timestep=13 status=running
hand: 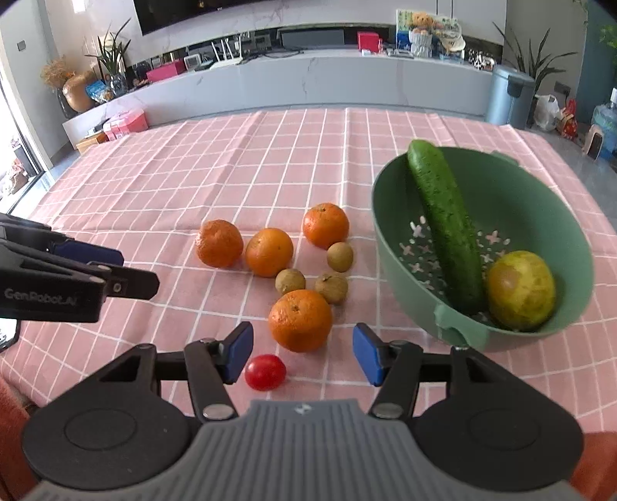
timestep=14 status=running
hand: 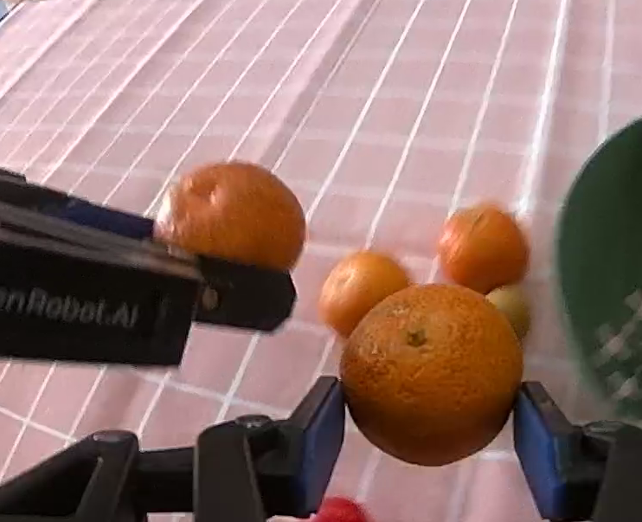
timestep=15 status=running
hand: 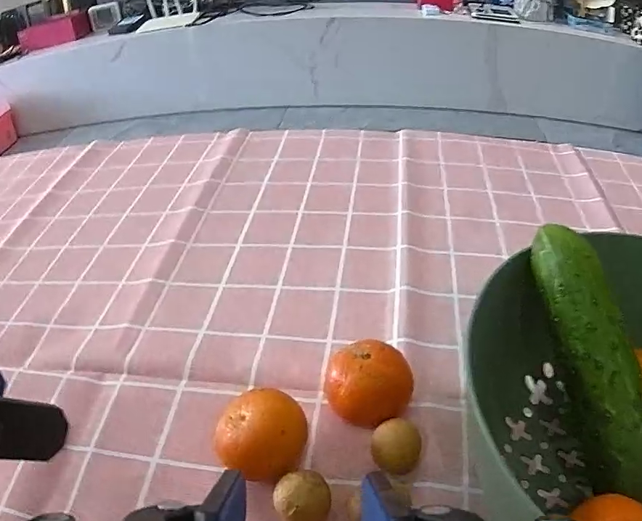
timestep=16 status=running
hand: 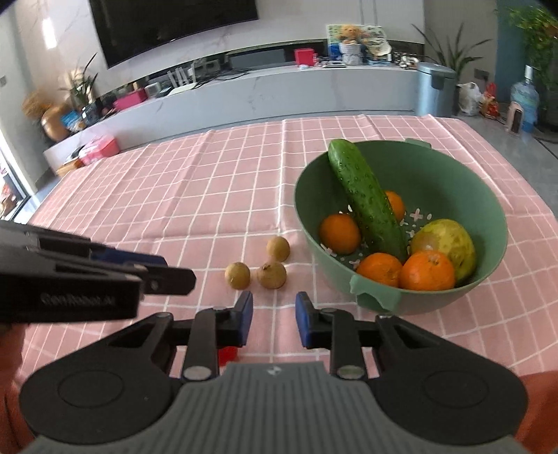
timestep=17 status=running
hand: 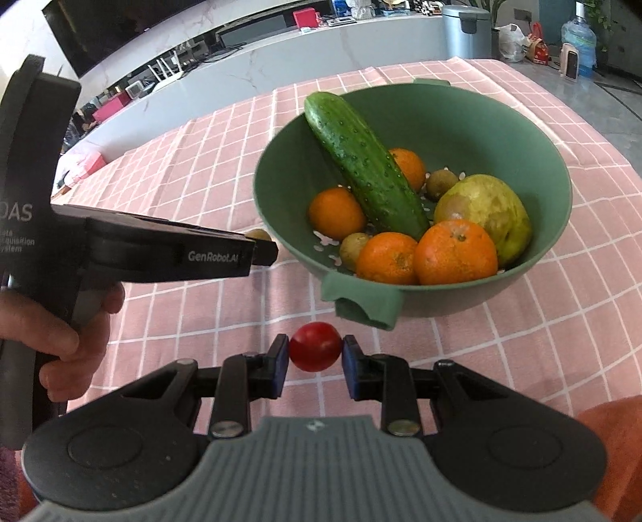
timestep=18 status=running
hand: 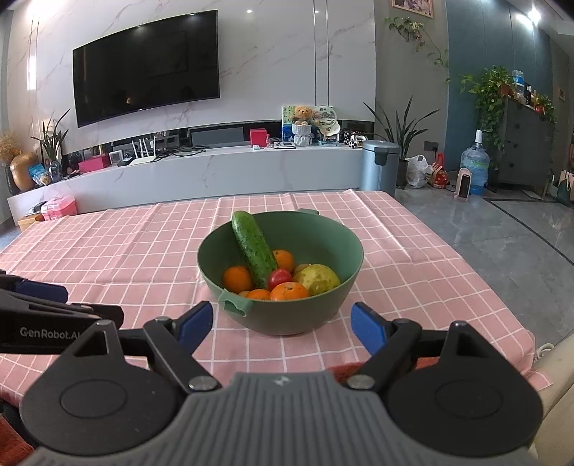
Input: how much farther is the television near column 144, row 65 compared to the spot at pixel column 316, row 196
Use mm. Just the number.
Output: 766
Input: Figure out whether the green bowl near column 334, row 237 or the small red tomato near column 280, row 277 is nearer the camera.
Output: small red tomato
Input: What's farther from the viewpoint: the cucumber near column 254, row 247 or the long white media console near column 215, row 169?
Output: long white media console
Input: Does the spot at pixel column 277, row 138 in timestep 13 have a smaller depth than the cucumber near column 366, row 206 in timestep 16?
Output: no
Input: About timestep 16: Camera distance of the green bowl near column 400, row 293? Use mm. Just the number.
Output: 137
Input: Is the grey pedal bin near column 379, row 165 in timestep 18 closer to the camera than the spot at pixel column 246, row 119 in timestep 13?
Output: no
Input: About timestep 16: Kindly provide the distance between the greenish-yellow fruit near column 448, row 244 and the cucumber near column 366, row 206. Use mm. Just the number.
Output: 82
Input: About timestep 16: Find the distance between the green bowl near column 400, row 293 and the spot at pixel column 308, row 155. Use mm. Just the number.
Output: 325
